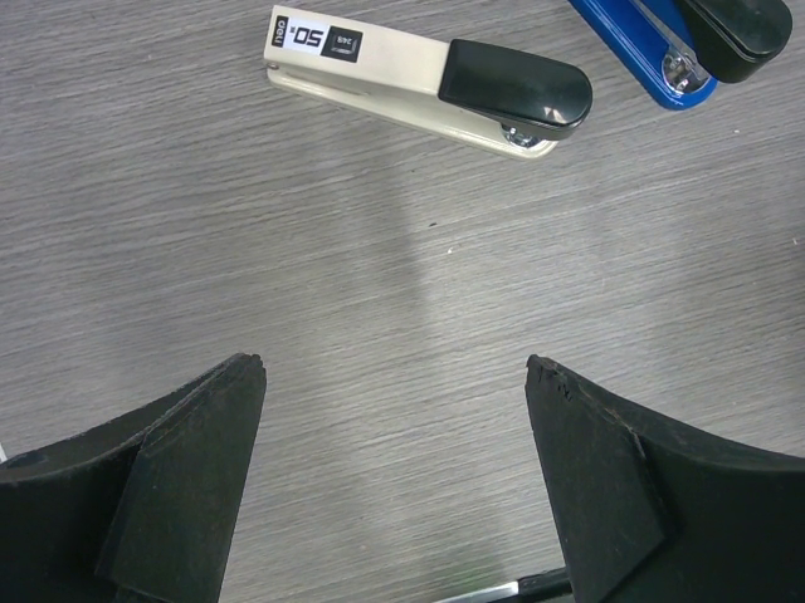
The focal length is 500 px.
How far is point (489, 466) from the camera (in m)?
0.30
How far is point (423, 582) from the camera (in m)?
0.31
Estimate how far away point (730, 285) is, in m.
0.29
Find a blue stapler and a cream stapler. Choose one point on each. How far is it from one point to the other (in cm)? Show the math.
Blue stapler: pixel (683, 47), depth ≈ 22.4 cm
Cream stapler: pixel (498, 99), depth ≈ 20.5 cm
Gap across the image ≈ 9.5 cm
Depth gap = 22.4 − 20.5 = 1.9 cm
Straight-line distance = √(gap across the image² + depth gap²) = √(9.5² + 1.9²) = 9.7 cm
